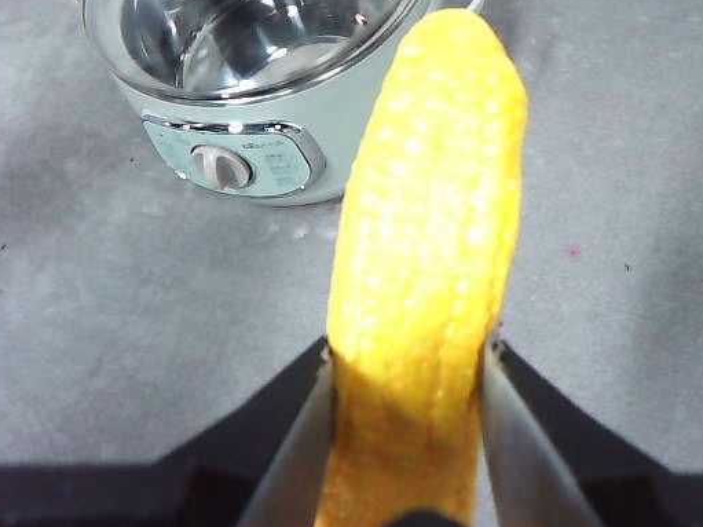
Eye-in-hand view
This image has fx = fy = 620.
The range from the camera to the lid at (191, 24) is 0.485 m.
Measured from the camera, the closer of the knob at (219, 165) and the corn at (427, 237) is the corn.
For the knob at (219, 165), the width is 0.040 m.
